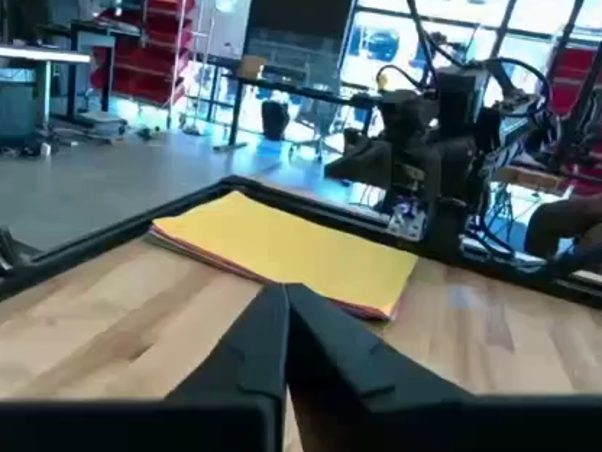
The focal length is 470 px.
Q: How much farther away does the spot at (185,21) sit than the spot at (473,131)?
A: Approx. 313.7 cm.
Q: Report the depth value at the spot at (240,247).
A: Approx. 59.5 cm.
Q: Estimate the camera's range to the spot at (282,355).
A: Approx. 7.1 cm.
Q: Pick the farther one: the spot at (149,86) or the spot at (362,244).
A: The spot at (149,86).
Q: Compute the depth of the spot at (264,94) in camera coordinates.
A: Approx. 392.1 cm.
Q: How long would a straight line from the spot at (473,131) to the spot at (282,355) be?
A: Approx. 62.7 cm.
